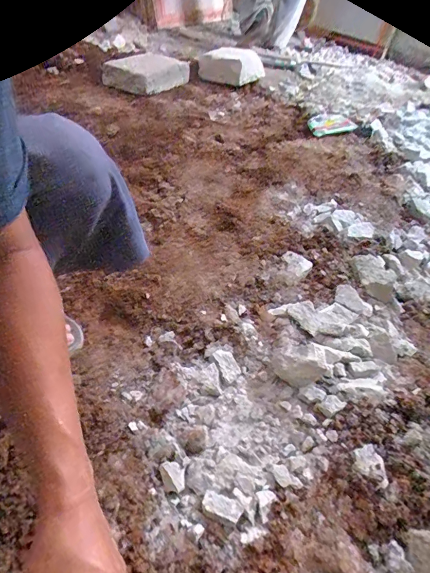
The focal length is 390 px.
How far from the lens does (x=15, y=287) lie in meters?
0.312

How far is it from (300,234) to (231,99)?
83.1cm

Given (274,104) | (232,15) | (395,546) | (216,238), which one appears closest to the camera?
(395,546)

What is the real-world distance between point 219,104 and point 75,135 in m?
1.241

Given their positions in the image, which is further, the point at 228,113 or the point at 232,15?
the point at 232,15

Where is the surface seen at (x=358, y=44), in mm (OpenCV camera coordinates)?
(848, -1430, 2286)

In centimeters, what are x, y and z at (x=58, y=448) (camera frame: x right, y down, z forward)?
(-11.9, 12.3, 29.3)

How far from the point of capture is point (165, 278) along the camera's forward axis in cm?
77.0

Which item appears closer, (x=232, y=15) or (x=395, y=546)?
(x=395, y=546)

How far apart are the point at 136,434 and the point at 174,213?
55.4 centimetres

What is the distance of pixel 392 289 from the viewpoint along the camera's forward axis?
82.2 cm

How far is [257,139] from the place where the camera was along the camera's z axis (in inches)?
50.78

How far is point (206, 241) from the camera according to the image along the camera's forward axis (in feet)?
3.001

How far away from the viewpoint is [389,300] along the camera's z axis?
0.813 m

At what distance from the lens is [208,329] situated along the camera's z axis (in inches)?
27.41

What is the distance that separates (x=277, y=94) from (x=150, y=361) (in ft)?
4.930

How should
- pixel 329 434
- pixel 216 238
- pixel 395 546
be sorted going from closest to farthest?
pixel 395 546
pixel 329 434
pixel 216 238

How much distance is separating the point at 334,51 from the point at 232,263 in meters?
2.059

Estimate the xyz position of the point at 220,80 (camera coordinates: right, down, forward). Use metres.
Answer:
(0.021, -0.840, 1.573)

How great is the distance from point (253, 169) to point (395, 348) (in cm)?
68.1

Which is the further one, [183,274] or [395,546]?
[183,274]

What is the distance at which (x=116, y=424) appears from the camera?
0.547 meters

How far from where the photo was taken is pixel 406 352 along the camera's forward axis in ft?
2.314
